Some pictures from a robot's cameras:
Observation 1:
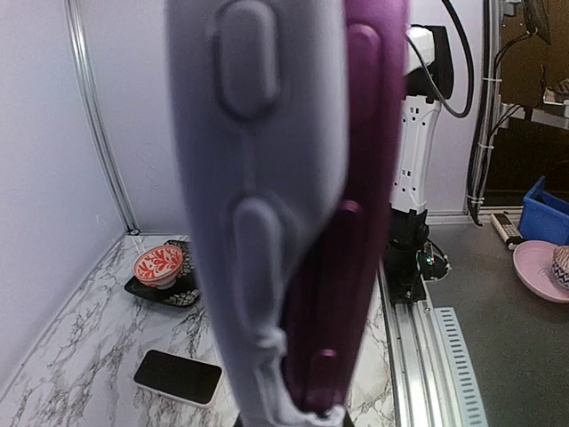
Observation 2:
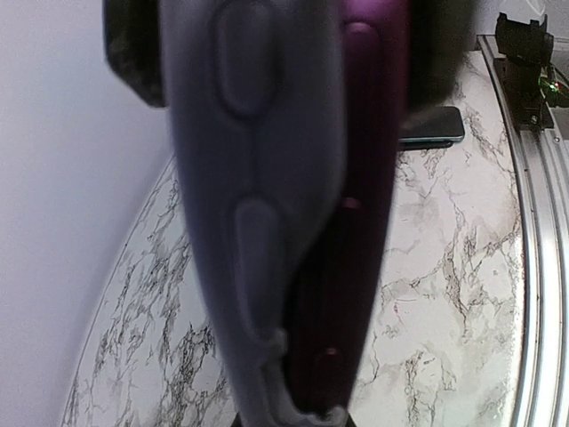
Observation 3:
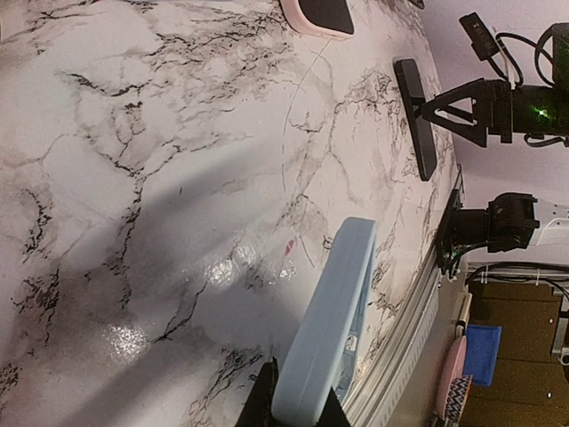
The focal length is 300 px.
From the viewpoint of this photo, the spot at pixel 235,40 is thirteen centimetres away.
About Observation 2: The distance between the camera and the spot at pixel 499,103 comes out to thirty-eight centimetres.
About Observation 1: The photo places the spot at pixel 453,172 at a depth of sixty-eight centimetres.
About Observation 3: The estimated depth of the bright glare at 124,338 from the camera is nine centimetres.
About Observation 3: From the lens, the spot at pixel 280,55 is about fifteen centimetres away.
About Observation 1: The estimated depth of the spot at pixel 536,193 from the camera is sixty-one centimetres.
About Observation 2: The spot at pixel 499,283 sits twenty-seven centimetres from the camera.
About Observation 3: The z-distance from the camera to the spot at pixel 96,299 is eight centimetres.
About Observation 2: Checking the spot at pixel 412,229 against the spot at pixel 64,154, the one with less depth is the spot at pixel 412,229.
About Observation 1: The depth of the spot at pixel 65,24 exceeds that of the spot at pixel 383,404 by nineteen centimetres.
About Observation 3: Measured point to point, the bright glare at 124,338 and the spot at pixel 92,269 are three centimetres apart.
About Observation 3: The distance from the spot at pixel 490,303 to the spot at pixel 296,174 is three hundred eight centimetres.
